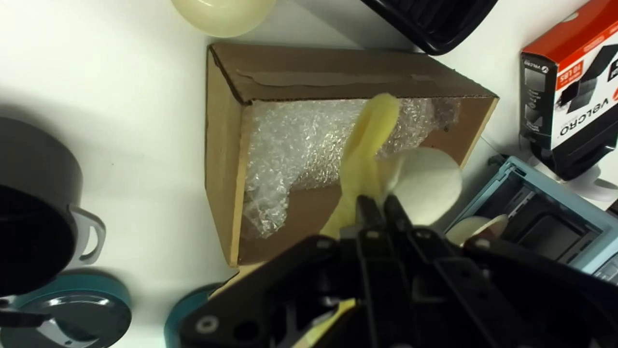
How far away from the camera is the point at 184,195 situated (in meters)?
0.375

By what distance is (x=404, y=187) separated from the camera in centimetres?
16.8

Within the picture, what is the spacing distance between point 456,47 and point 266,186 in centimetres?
27.7

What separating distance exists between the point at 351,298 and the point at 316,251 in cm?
2.5

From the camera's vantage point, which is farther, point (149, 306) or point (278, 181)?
point (149, 306)

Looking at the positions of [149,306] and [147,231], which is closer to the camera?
[147,231]

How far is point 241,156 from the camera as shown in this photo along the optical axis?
0.778ft

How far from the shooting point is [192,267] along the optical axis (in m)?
0.440

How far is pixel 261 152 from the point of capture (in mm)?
342

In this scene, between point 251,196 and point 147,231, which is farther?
point 147,231

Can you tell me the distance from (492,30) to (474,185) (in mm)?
268

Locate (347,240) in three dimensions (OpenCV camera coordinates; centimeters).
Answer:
(1.4, 2.5, 13.2)

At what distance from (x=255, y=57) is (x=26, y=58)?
0.535 ft

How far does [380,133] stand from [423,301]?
0.303ft

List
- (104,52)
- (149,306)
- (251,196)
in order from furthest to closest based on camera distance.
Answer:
(149,306) > (251,196) > (104,52)

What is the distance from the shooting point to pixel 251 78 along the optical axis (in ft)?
0.817

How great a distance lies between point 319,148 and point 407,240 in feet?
0.896

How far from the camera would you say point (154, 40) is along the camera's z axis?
283 mm

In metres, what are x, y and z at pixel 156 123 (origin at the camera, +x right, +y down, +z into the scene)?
(-0.139, -0.047, 0.320)

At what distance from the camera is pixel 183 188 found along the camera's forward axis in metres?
0.371

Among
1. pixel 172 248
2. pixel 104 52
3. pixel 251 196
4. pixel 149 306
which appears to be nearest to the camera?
pixel 104 52

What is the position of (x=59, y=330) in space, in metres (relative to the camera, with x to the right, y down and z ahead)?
(-0.265, 0.165, 0.374)

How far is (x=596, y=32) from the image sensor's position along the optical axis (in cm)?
43.1
